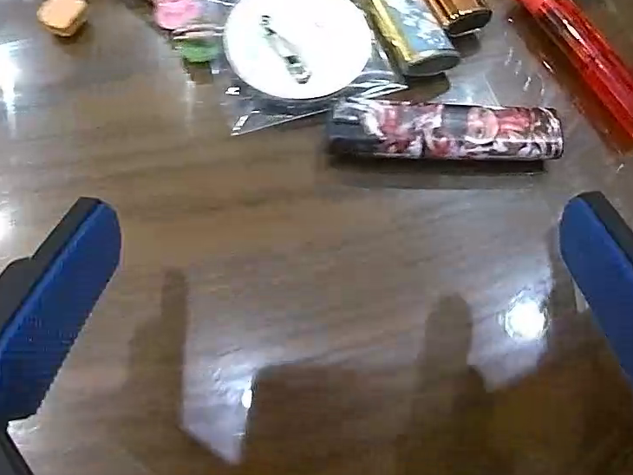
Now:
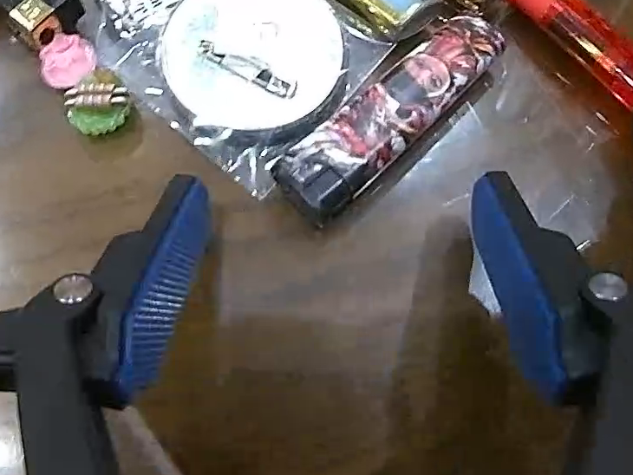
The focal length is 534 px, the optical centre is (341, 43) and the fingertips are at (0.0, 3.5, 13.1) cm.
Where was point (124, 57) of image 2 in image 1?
[224, 9]
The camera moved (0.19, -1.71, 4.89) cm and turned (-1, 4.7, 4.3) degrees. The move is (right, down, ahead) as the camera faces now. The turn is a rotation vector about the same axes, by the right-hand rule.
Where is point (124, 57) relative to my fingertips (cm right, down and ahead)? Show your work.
Same point in image 1: (224, 9)
Lens distortion: too large to triangulate
Depth ≈ 15.1 cm
Right of the camera ≈ -6.5 cm
Down from the camera ≈ 0.4 cm
From the fingertips = (right, down, depth) − fingertips = (-6.5, 0.4, 15.1) − (0.0, 3.5, 13.1) = (-6.5, -3.1, 2.0) cm
Would closing now pinch that exact spot? no
